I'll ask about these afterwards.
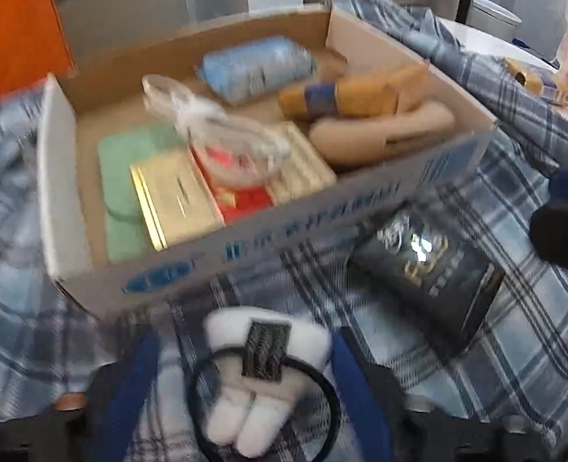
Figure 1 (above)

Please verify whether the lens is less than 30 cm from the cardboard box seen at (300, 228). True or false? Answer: true
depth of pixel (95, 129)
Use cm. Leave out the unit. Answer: 21.8
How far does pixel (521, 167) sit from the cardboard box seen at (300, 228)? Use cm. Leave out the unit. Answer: 17.1
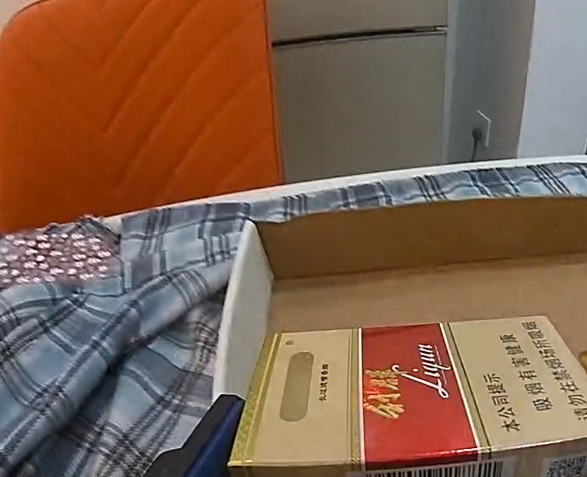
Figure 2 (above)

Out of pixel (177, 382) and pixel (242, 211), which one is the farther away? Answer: pixel (242, 211)
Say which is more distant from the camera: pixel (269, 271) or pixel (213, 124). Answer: pixel (213, 124)
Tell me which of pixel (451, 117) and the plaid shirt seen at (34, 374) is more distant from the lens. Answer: pixel (451, 117)
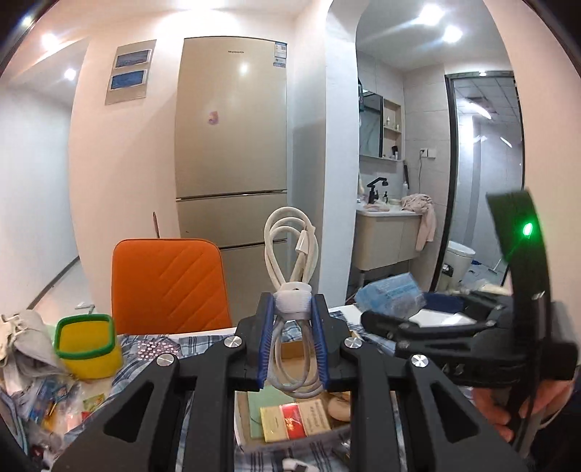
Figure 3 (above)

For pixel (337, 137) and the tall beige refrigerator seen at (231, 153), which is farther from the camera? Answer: pixel (337, 137)
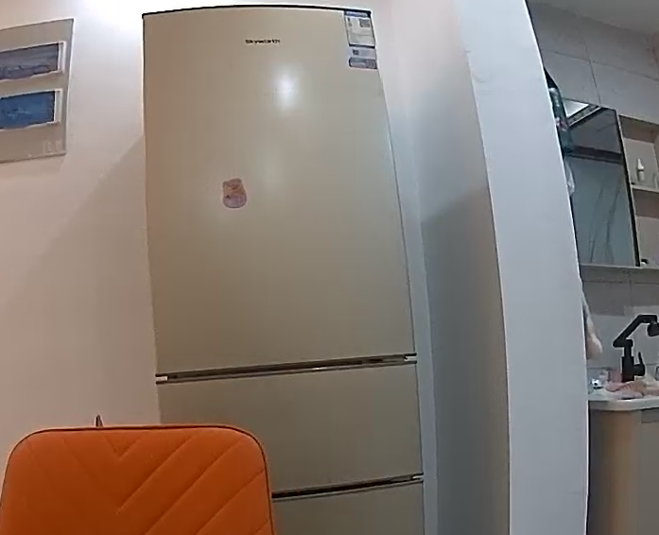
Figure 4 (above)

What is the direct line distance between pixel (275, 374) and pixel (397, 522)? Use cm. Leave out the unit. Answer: 39.0
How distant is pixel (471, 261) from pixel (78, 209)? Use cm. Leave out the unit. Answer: 108.4
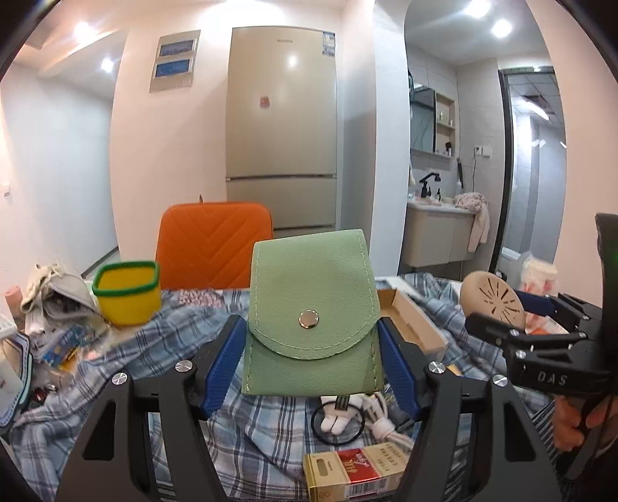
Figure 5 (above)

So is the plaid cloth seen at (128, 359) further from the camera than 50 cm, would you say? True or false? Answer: false
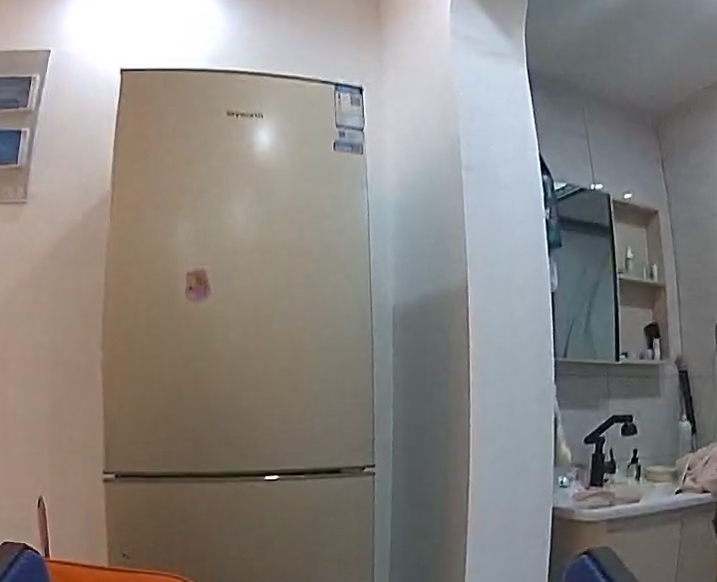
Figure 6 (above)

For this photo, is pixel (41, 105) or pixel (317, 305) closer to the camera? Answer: pixel (317, 305)
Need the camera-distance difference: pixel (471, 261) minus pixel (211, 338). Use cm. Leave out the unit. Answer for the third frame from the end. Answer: 38.7
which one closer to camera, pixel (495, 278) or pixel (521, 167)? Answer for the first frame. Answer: pixel (495, 278)
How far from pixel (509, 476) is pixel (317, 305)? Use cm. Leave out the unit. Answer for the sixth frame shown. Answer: 59.7
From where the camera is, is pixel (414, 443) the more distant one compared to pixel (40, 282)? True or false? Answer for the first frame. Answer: false
